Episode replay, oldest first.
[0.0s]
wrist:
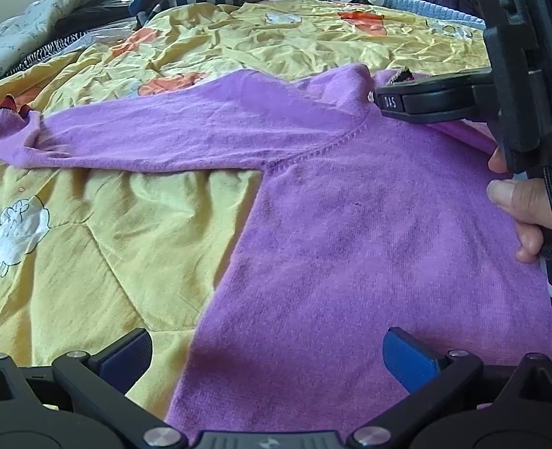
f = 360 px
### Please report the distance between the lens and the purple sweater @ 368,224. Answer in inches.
8.1

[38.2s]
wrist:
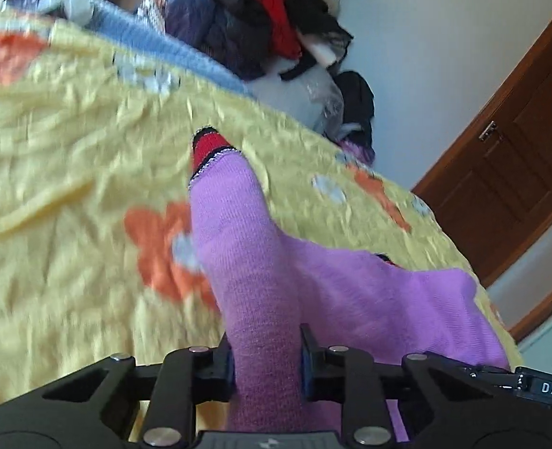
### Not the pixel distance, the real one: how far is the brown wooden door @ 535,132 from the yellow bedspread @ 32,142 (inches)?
91.3

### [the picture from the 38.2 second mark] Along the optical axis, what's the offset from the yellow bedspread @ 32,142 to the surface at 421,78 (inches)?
61.0

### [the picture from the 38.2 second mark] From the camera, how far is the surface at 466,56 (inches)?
64.6

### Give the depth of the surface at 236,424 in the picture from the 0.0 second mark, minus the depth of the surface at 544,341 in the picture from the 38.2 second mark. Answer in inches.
-32.4

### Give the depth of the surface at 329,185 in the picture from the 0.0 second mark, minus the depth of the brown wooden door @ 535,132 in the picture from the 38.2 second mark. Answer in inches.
-57.1

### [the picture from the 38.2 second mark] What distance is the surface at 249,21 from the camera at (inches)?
47.2

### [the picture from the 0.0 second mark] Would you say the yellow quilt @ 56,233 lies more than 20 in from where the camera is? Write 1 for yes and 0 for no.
0

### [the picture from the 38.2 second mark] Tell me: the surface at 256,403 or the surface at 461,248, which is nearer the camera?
surface at 256,403

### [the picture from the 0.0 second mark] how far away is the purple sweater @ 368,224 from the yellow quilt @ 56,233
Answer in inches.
7.9

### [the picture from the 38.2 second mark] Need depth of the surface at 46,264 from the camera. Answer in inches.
6.2

